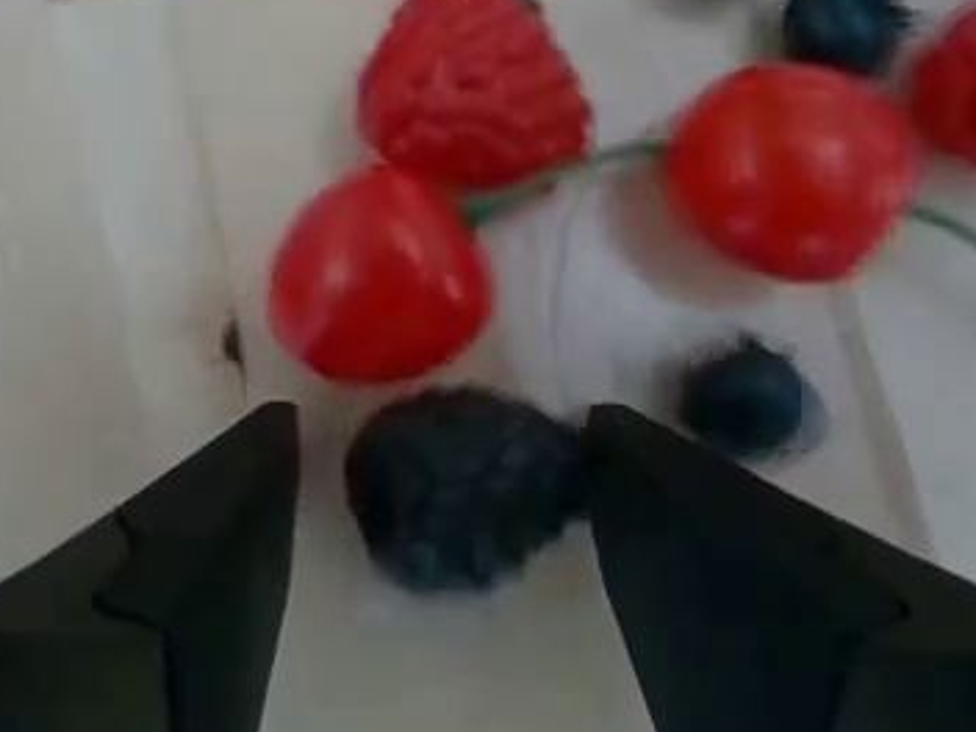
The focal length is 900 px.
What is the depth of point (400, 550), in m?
0.095
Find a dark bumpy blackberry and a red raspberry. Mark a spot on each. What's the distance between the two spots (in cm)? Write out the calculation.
Dark bumpy blackberry: at (464, 464), depth ≈ 9.4 cm
Red raspberry: at (472, 101), depth ≈ 9.4 cm
Difference in the image plane ≈ 3.8 cm
Depth difference = 9.4 − 9.4 = 0.0 cm
Total distance = √(difference in the image plane² + depth difference²) = √(3.8² + 0.0²) = 3.8 cm
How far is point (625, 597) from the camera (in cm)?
9.3
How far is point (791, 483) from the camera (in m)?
0.108
